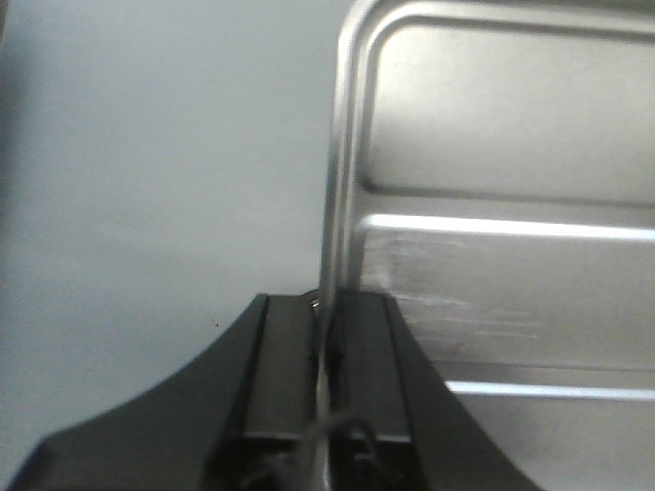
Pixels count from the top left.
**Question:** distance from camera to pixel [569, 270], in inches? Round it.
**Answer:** 5 in from the camera.

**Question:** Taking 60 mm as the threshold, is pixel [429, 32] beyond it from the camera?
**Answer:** Yes.

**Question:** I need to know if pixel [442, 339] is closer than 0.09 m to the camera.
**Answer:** No.

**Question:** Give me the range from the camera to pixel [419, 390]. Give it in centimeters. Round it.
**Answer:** It's 8 cm away.

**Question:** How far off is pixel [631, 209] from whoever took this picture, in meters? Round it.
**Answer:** Looks like 0.13 m.

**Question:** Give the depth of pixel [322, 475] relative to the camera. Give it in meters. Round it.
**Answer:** Roughly 0.12 m.

